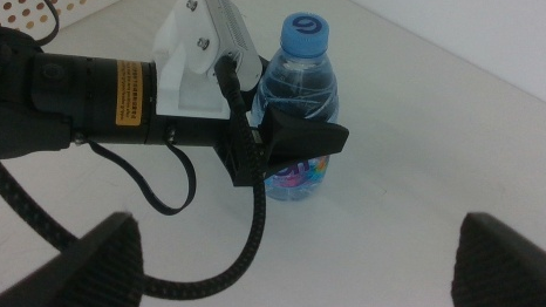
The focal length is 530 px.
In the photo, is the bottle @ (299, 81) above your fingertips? Yes.
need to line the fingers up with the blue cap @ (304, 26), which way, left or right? Right.
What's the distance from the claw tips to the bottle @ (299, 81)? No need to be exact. About 23 cm.
